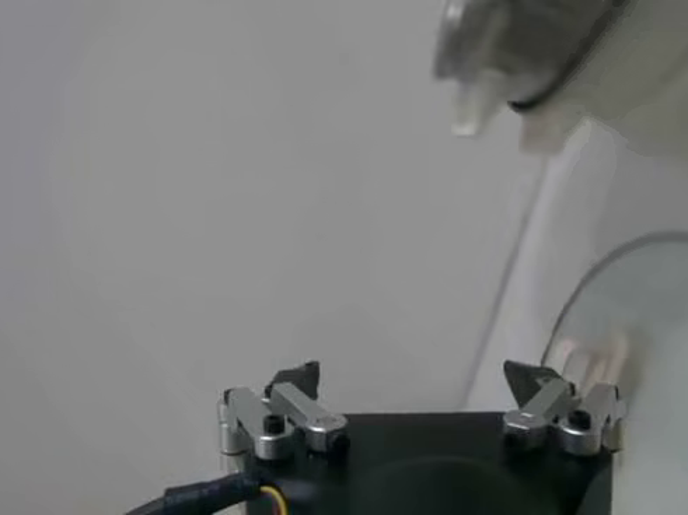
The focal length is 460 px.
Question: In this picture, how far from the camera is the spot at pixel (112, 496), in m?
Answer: The spot at pixel (112, 496) sits about 0.747 metres away.

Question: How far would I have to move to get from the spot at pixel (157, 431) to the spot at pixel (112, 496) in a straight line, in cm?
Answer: It comes to 13.4 centimetres.

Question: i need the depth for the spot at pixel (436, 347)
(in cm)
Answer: It's roughly 69.2 centimetres from the lens.

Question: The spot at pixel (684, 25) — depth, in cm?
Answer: Close to 23.0 centimetres.

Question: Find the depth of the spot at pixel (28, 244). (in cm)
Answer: Around 68.5 centimetres.

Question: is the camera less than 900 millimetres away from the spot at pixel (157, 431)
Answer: Yes

